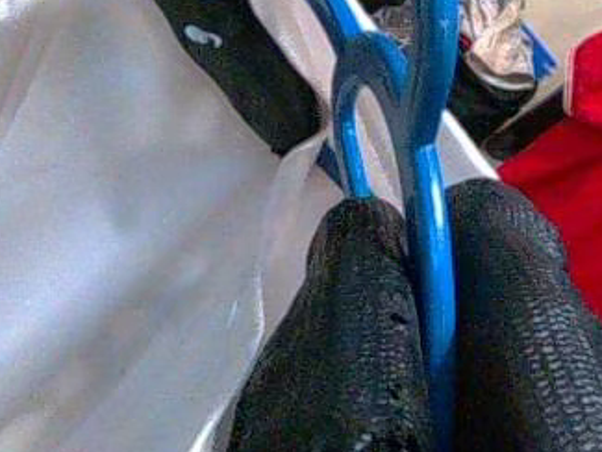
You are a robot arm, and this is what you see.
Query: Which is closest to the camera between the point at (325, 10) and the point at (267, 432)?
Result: Going with the point at (267, 432).
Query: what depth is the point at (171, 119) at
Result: Maybe 21.2cm.
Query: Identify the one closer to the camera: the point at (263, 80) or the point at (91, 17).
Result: The point at (263, 80) is nearer the lens.
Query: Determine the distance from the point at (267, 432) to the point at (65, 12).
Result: I get 19.6cm.
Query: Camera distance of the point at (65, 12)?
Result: 22.8cm from the camera.
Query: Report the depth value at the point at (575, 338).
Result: Maybe 6.4cm.
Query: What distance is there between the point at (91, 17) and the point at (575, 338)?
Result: Straight line: 19.5cm.
